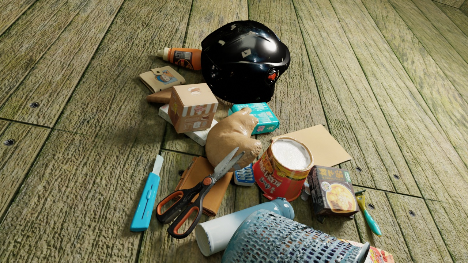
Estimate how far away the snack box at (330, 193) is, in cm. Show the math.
Edges: (310, 192), (354, 192)
Real size: about 10.9 cm
Apparent size = 354 - 310 = 44 px
Focal length: about 340 px
Depth = focal length * real size / apparent size = 340 * 10.9 / 44 = 84.2 cm
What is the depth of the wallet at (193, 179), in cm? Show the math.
Edges: (232, 172), (209, 216)
Real size: about 11.3 cm
Apparent size = sqrt((232 - 209)^2 + (216 - 172)^2) = 50 px
Depth = focal length * real size / apparent size = 340 * 11.3 / 50 = 76.8 cm
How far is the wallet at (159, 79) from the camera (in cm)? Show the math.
Edges: (139, 74), (185, 82)
Real size: about 13.9 cm
Apparent size = sqrt((185 - 139)^2 + (82 - 74)^2) = 47 px
Depth = focal length * real size / apparent size = 340 * 13.9 / 47 = 100.6 cm
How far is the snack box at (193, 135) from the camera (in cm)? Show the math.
Edges: (160, 107), (207, 134)
Real size: about 14.8 cm
Apparent size = sqrt((207 - 160)^2 + (134 - 107)^2) = 54 px
Depth = focal length * real size / apparent size = 340 * 14.8 / 54 = 93.2 cm
